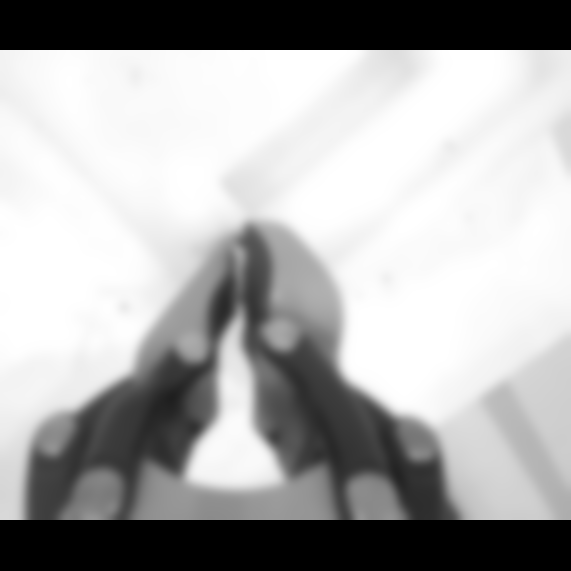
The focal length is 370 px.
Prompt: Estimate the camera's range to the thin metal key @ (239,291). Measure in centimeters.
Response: 11.8

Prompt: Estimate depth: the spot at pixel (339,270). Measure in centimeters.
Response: 22.2

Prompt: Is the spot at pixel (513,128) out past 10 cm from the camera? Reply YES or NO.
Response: YES

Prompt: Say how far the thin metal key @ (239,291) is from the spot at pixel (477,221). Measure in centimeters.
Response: 18.3

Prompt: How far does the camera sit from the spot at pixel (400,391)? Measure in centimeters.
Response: 28.3

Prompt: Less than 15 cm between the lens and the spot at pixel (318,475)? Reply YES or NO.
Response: YES

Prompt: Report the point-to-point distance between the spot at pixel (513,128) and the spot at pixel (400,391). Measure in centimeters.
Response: 19.2

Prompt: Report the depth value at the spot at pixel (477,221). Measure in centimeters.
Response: 23.3

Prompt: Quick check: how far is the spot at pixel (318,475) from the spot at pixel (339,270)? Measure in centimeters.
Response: 16.3

